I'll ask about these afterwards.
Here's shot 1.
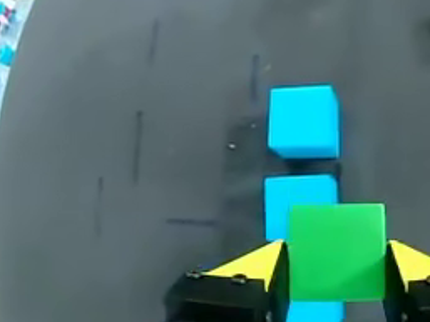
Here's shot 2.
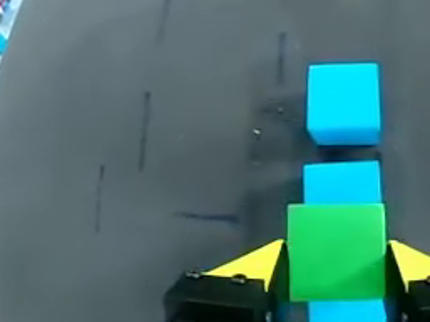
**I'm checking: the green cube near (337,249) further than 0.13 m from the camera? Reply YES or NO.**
NO

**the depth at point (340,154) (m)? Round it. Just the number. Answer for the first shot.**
0.18

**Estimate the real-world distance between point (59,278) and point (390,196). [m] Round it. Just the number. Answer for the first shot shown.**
0.25

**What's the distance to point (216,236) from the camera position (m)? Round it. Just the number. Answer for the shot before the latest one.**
0.20

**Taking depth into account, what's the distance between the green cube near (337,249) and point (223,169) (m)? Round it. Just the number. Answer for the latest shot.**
0.10

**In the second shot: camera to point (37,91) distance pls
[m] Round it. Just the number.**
0.27

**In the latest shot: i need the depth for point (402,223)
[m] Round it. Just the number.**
0.14

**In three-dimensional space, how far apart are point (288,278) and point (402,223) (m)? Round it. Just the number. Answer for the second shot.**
0.07

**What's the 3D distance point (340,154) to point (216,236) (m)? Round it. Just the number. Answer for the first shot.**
0.08

